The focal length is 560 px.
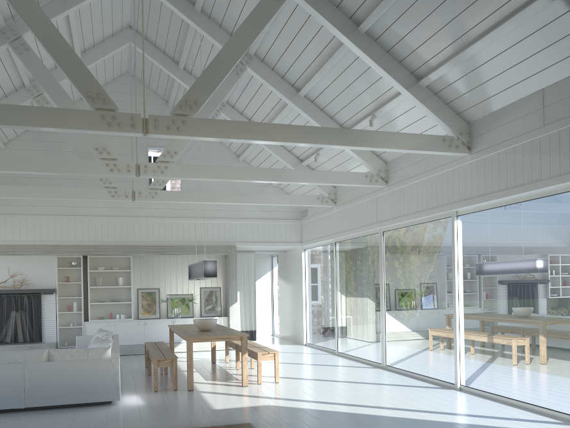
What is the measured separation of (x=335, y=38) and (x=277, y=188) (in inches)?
256

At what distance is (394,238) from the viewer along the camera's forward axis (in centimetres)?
925

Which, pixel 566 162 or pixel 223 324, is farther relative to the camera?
pixel 223 324

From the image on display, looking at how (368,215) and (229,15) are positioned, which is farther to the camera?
(368,215)

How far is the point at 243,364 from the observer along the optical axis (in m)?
7.95

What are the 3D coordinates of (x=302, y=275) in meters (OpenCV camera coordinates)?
(0.44, 1.49, 13.69)

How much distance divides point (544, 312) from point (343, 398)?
2613mm

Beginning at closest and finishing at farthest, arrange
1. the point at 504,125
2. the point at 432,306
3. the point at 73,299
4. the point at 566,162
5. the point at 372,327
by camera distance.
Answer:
the point at 566,162
the point at 504,125
the point at 432,306
the point at 372,327
the point at 73,299

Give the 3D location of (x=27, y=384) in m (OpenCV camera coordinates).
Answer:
(-3.08, 2.03, 6.59)

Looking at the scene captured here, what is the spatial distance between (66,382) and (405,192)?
5.57 meters

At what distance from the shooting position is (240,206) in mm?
13466

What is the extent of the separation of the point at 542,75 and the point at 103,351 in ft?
19.5

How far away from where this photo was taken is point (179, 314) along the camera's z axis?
12.8 m

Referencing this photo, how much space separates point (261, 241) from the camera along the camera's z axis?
1350cm

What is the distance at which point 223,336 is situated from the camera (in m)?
7.91

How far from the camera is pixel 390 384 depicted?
781 cm

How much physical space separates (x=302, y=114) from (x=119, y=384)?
5005mm

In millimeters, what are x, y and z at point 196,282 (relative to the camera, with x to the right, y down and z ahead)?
(-2101, 1626, 13276)

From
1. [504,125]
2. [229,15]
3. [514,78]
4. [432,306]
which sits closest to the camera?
[514,78]

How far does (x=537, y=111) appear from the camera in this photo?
242 inches

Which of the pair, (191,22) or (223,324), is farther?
(223,324)

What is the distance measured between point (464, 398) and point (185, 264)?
26.5 feet

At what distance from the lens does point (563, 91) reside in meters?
5.81
